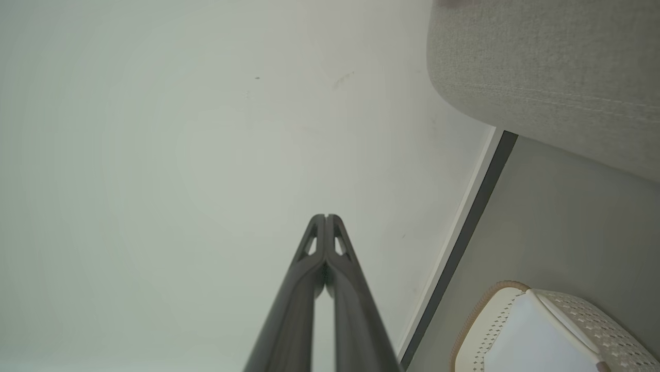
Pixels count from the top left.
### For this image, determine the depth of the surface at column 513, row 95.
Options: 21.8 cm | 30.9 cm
21.8 cm

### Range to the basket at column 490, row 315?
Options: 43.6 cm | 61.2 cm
43.6 cm

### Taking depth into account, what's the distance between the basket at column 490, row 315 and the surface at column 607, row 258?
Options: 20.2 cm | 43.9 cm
20.2 cm

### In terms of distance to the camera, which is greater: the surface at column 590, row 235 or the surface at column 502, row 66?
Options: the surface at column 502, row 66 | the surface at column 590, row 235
the surface at column 590, row 235

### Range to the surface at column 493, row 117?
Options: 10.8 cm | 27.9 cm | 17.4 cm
27.9 cm

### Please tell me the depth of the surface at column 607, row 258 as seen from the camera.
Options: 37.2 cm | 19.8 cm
37.2 cm

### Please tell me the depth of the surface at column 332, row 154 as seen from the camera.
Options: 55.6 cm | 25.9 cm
55.6 cm

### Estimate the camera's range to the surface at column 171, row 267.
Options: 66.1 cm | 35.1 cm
66.1 cm

